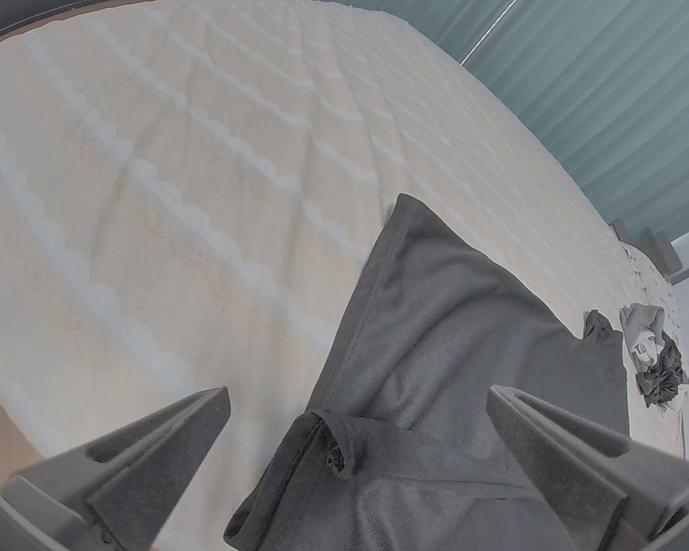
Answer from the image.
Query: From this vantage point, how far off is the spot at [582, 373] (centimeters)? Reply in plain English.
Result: The range from the camera to the spot at [582, 373] is 31.2 centimeters.
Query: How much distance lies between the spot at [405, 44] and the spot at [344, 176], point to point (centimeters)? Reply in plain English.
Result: Straight-line distance, the spot at [405, 44] to the spot at [344, 176]: 73.7 centimeters.
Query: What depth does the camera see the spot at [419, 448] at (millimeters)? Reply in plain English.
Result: The camera sees the spot at [419, 448] at a depth of 165 millimeters.
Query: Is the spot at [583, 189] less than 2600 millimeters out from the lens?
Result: yes
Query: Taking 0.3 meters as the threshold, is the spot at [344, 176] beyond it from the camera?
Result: no
